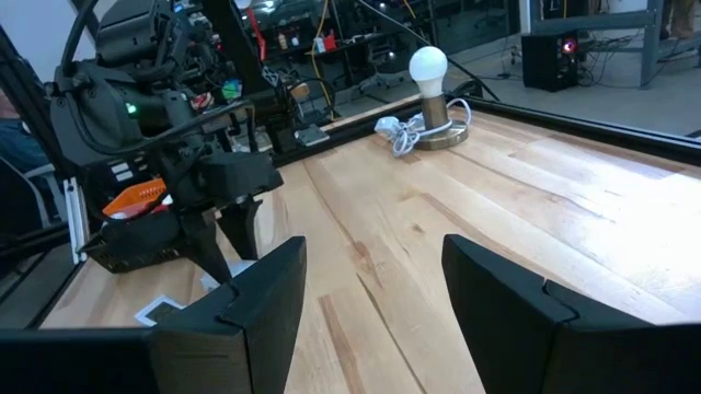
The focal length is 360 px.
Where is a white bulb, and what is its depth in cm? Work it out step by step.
Pixel: (429, 60)
Edges: (428, 46), (428, 97)
Size in the image = 97 - 46 = 51 px
Actual size ≈ 8.1 cm
Distance = focal length · actual size / size in the image = 360 · 8.1 / 51 = 57.2 cm
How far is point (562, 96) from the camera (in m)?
2.994
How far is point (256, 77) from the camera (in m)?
0.610
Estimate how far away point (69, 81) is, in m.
0.258
